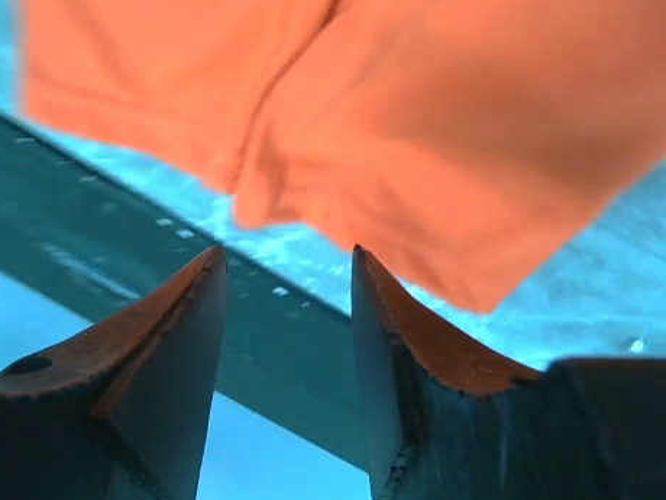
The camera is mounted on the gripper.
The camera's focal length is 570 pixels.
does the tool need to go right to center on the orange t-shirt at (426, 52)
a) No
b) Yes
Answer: b
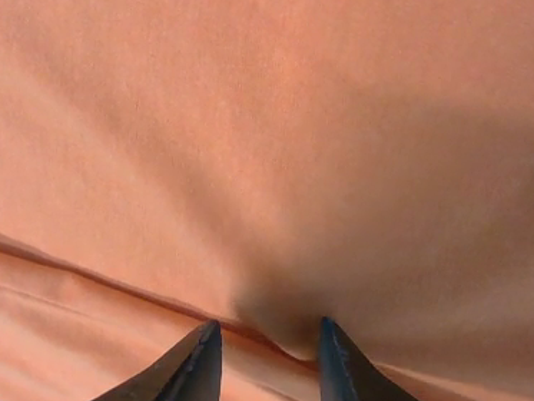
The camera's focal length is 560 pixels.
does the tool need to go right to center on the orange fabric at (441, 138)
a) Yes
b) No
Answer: a
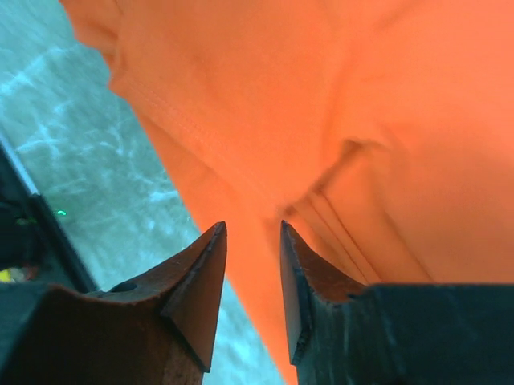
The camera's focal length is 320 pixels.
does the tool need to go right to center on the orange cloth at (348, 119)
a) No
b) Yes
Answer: b
